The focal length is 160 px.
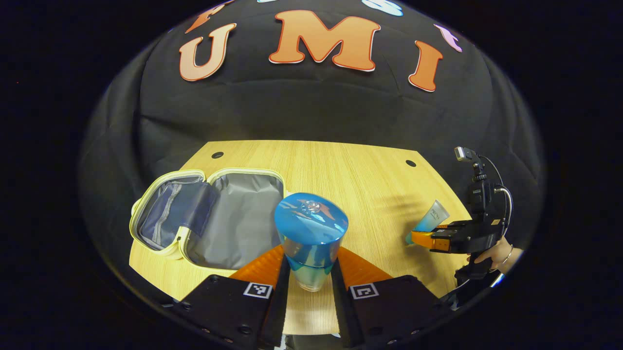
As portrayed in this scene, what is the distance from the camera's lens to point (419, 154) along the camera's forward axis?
2.075 feet

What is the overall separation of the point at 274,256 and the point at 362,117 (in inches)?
22.78

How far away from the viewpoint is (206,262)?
0.225 m

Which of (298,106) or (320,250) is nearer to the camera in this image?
(320,250)

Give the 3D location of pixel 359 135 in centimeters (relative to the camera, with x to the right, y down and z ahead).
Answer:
(19.9, -19.8, 59.4)

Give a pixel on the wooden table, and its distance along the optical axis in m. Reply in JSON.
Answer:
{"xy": [340, 169], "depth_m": 0.510}

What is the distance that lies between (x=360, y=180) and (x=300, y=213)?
415 mm

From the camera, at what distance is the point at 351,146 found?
25.53 inches

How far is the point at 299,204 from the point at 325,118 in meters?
0.540

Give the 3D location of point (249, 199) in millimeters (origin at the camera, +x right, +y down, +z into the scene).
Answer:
(-162, 63, 385)

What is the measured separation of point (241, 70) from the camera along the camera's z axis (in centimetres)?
38.5

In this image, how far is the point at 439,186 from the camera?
0.451 m

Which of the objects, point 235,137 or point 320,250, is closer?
point 320,250

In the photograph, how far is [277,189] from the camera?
40.2 cm

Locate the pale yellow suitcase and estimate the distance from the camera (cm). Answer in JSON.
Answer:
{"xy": [210, 213], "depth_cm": 31.7}

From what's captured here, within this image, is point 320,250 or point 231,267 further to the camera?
point 231,267

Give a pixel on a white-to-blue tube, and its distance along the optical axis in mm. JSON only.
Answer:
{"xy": [430, 220], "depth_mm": 213}

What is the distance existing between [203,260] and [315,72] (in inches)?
26.55

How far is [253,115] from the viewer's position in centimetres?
54.2

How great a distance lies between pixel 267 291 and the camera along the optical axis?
60 mm

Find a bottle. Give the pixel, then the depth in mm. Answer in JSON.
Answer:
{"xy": [310, 233], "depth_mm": 79}
